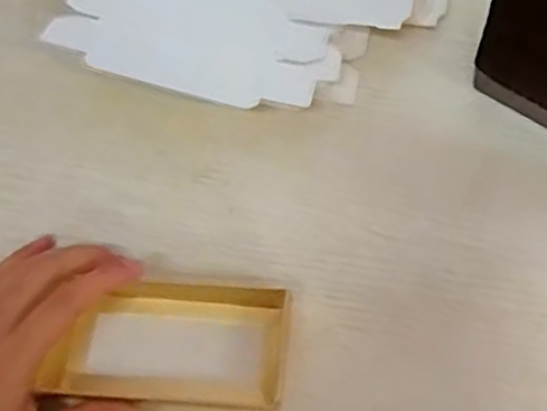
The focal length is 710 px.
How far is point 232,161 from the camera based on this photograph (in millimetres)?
424

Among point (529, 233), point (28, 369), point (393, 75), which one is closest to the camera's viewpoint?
point (28, 369)

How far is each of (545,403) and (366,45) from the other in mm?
230

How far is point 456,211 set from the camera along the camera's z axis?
400 millimetres

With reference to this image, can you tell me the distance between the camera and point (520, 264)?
15.22 inches

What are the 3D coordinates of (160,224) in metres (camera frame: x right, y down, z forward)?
(-0.062, 0.009, 0.420)

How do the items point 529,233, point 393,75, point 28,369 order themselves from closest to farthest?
point 28,369 < point 529,233 < point 393,75

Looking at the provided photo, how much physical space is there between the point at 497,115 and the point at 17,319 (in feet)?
0.928

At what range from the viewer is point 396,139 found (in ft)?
1.377

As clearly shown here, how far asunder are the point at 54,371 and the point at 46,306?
0.165 ft

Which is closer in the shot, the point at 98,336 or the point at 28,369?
the point at 28,369

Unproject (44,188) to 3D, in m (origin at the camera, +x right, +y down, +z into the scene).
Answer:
(-0.133, -0.012, 0.441)

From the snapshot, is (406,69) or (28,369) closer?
(28,369)

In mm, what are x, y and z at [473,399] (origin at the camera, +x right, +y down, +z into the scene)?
(103, 98, 368)

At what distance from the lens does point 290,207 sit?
0.411 meters

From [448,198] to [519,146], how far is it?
5.7 cm

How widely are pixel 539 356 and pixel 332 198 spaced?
13.9cm

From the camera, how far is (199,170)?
0.427 m

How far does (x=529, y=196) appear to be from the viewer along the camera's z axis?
0.399 m

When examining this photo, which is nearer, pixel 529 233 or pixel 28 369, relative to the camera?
pixel 28 369

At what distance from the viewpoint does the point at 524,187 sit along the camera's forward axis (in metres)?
0.401

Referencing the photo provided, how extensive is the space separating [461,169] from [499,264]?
5.9 cm

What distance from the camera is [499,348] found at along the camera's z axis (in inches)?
14.72
